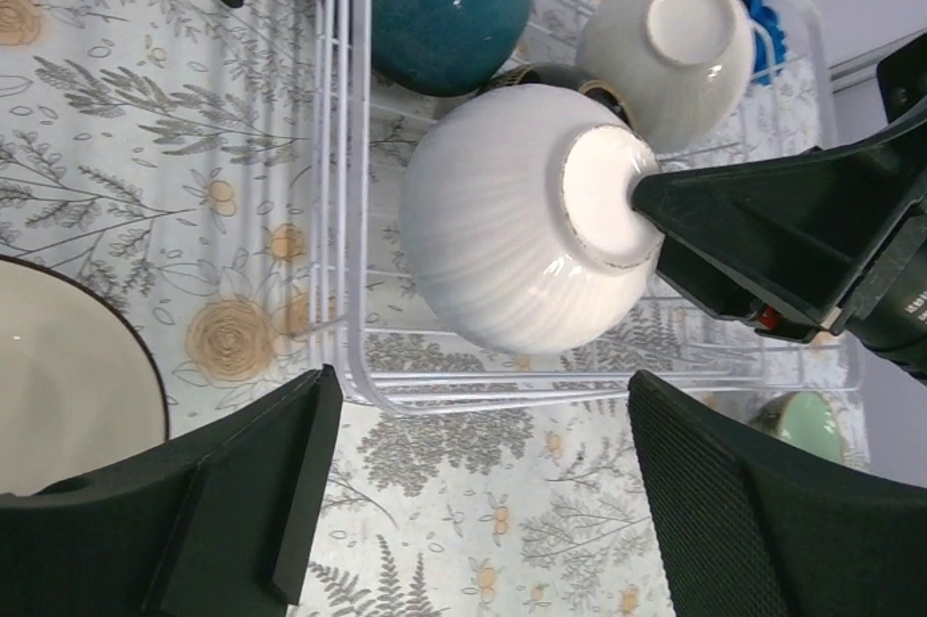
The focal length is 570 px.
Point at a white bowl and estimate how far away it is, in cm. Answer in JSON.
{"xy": [529, 247], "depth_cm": 20.0}
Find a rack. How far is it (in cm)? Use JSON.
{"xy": [412, 370], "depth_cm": 32.3}
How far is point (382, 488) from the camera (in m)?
0.303
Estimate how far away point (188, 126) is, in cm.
26.7
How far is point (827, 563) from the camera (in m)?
0.062
